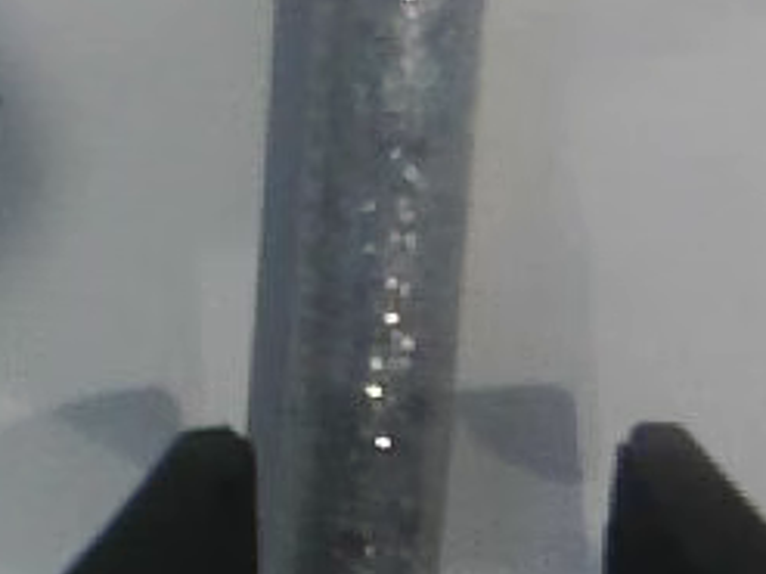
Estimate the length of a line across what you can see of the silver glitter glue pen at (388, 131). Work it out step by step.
Real size ≈ 1.8 cm
Opposite edges: (272, 122), (473, 138)
Size in pixels = √((473 - 272)² + (138 - 122)²) = 202 px
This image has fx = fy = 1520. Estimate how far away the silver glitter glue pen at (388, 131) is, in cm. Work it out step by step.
Depth = focal length · real size / size in pixels = 1520 · 1.8 / 202 = 13.5 cm
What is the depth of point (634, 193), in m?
0.133
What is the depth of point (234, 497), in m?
0.106
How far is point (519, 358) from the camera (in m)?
0.134
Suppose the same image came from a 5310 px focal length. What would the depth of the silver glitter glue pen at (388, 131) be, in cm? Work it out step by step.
Depth = focal length · real size / size in pixels = 5310 · 1.8 / 202 = 47.3 cm
